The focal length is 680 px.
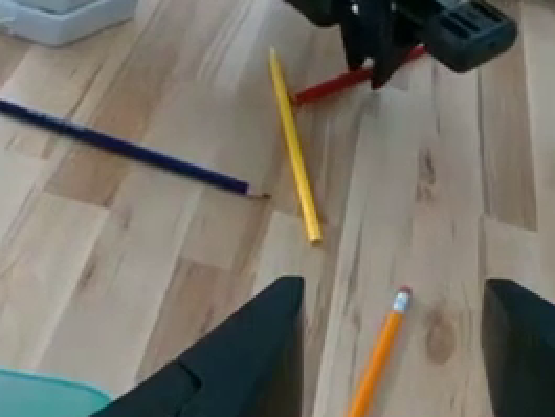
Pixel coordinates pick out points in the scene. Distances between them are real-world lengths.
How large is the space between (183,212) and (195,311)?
0.06 m

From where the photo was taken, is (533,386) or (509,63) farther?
(509,63)

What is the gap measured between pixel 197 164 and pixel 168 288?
90mm

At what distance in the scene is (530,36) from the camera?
0.59m

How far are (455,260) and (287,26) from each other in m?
0.23

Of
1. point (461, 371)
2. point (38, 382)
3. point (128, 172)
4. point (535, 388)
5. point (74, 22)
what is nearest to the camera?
point (535, 388)

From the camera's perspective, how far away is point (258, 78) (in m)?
0.48

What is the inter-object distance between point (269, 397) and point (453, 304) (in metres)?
0.34

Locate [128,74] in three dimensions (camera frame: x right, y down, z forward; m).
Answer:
(-0.097, -0.089, 0.460)

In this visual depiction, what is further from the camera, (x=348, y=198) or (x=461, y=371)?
(x=348, y=198)

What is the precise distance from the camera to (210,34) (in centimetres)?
50.2

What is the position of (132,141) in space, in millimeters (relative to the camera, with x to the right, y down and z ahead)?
(-87, -41, 425)

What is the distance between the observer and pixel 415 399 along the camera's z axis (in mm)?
353

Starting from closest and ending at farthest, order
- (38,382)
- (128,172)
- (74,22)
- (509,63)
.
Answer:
(38,382), (128,172), (74,22), (509,63)

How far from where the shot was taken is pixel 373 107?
0.49m

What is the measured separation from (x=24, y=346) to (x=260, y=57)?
0.862 feet

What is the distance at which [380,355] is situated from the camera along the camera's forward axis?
36.2 centimetres

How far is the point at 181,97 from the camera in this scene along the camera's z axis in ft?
1.50

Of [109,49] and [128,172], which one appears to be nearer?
[128,172]

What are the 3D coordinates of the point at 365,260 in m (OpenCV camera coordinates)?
(0.053, 0.031, 0.402)

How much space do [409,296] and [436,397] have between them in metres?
0.06

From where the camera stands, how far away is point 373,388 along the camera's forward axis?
353mm

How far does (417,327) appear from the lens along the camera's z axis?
1.250 feet
